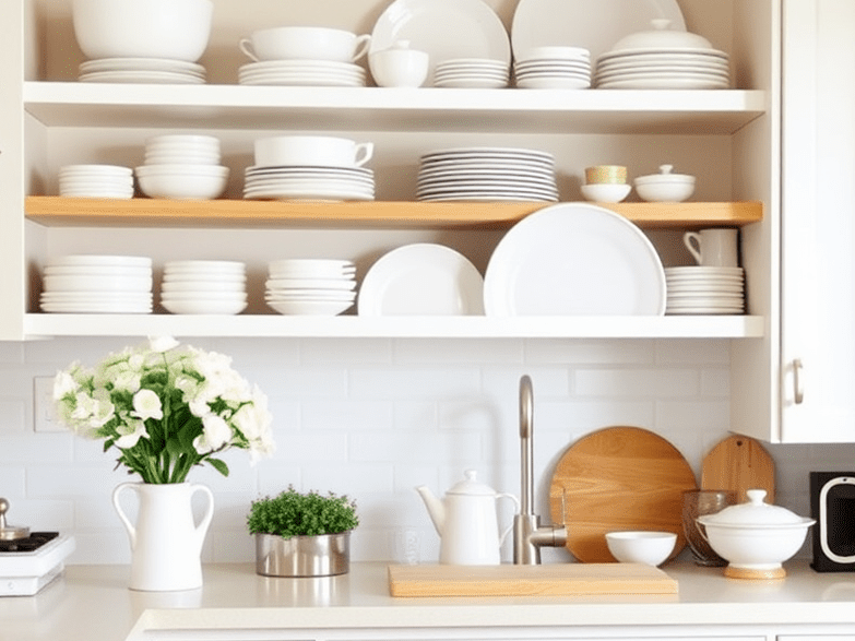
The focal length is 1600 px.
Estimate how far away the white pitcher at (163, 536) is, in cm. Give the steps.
Edges: (161, 483), (161, 591)
Real size ≈ 21.1 cm
Size in pixels = 591 - 483 = 108 px
Distance = focal length × real size / size in pixels = 1600 × 21.1 / 108 = 312.6 cm
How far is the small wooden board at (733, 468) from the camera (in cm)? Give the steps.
Edges: (701, 469), (775, 469)
Real size ≈ 16.7 cm
Size in pixels = 775 - 701 = 74 px
Distance = focal length × real size / size in pixels = 1600 × 16.7 / 74 = 361.1 cm
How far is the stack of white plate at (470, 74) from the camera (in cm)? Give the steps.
Edges: (432, 72), (509, 72)
Real size ≈ 15.9 cm
Size in pixels = 509 - 432 = 77 px
Distance = focal length × real size / size in pixels = 1600 × 15.9 / 77 = 330.4 cm
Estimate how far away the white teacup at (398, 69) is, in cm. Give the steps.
Edges: (369, 66), (429, 66)
Real size ≈ 12.4 cm
Size in pixels = 429 - 369 = 60 px
Distance = focal length × real size / size in pixels = 1600 × 12.4 / 60 = 330.7 cm
